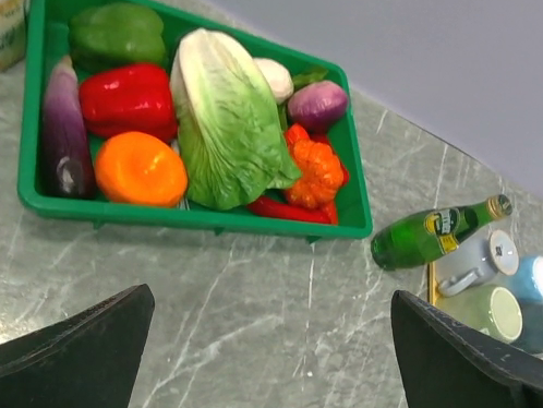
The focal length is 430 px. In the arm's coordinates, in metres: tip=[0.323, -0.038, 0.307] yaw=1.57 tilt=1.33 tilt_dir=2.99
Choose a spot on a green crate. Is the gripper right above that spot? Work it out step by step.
Green crate: pixel (56, 0)
Where the gripper would land: (103, 373)
Gap right in the picture ~ -0.114 m
Gap up in the picture ~ 0.334 m
Picture right, in the arm's axes = (cos(yaw), sin(yaw)) = (cos(1.57), sin(1.57)) = (0.001, 1.000)
Picture up, in the arm's axes = (-sin(yaw), cos(yaw)) = (-1.000, 0.001)
Move = gap right * picture right + gap up * picture up = -0.114 * (0.001, 1.000) + 0.334 * (-1.000, 0.001) = (-0.334, -0.114) m
Goal = tip + move = (0.323, -0.038) + (-0.334, -0.114) = (-0.011, -0.152) m
Distance to move = sqrt((-0.334)**2 + (-0.114)**2) = 0.353 m
Lined up (within 0.02 m)? 0.353 >= 0.02, so no
